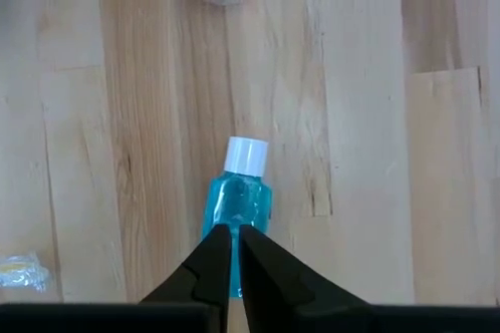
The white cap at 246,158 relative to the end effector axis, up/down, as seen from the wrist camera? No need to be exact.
up: 5 millimeters
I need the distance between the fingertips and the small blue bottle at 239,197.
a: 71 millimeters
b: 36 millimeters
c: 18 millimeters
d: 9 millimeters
a
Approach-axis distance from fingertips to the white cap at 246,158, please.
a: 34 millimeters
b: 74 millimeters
b
